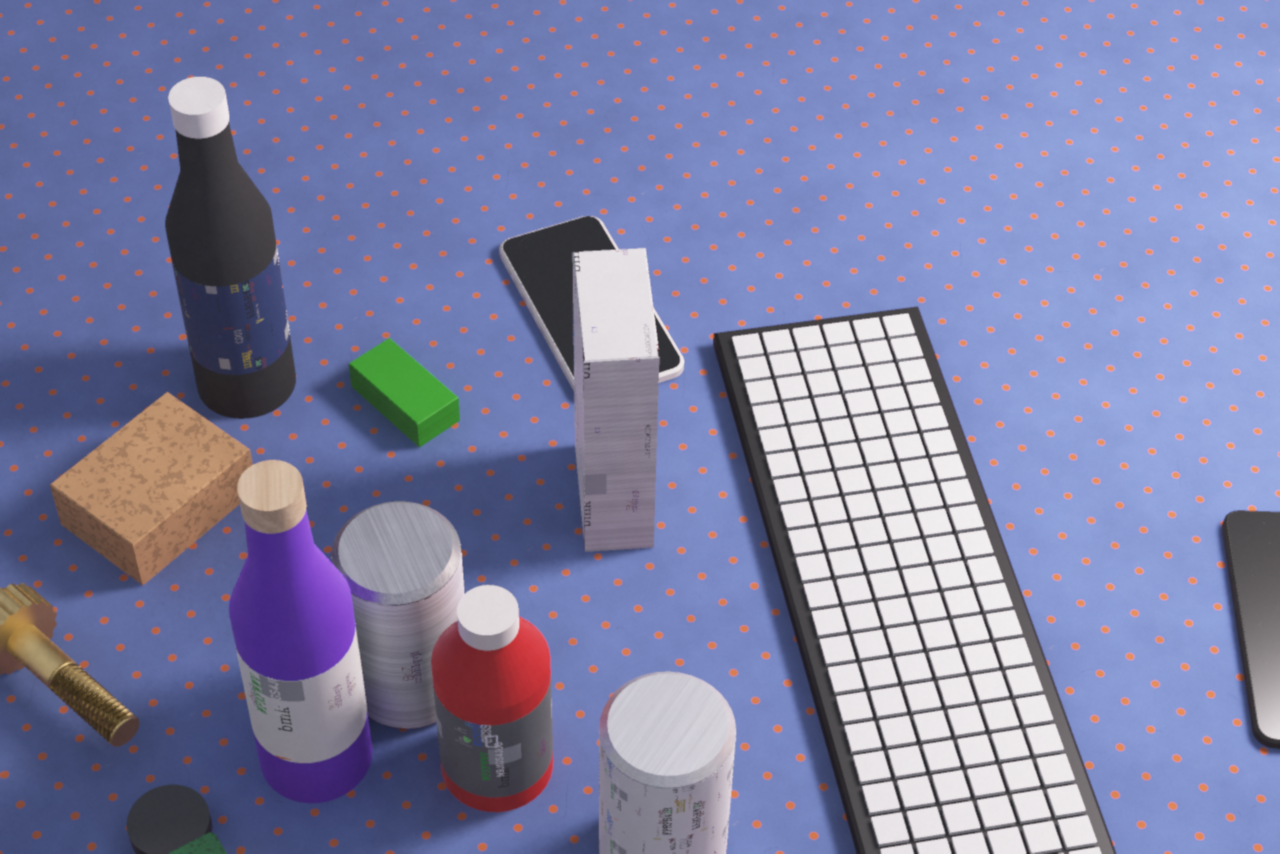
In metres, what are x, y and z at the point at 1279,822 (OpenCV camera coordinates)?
(0.337, 0.209, 1.238)

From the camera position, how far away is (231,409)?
140.2cm

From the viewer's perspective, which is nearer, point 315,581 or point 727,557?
point 315,581

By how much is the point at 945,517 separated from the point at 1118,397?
6.26 inches

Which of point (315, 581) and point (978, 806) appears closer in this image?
point (315, 581)

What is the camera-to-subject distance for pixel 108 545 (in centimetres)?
132.3

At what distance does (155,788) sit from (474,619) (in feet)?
0.706

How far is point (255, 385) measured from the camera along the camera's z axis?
138.8 cm

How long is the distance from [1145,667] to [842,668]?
172 mm

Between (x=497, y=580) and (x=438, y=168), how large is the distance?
341 millimetres

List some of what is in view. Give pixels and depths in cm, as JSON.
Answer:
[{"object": "bottle", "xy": [226, 263], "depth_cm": 130.7}, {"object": "bolt", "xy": [54, 665], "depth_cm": 125.1}]

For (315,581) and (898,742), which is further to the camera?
(898,742)

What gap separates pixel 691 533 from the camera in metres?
1.356

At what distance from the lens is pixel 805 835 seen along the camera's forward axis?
4.032ft

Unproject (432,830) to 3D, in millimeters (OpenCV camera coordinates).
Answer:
(-109, 211, 1228)

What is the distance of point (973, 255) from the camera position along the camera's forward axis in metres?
1.504

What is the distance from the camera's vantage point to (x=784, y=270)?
1.493 meters

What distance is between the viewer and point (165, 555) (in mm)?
1329
